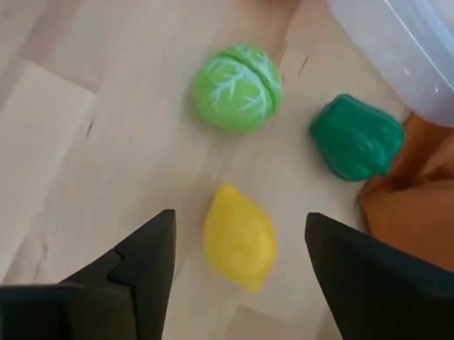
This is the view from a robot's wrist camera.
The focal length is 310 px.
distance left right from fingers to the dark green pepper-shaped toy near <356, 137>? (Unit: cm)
7.8 cm right
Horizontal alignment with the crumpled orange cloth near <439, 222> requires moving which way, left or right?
Right
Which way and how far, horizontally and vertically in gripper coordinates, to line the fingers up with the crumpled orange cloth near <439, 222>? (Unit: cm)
13.2 cm right, then 4.0 cm down
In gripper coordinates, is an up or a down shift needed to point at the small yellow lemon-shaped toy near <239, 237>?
Down
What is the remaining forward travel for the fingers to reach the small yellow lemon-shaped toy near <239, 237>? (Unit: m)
Approximately 0.048 m
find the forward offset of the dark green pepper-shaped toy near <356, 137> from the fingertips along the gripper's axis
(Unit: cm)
Approximately 8.7 cm
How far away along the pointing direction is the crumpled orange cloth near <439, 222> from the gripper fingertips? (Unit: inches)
Approximately 2.8 in
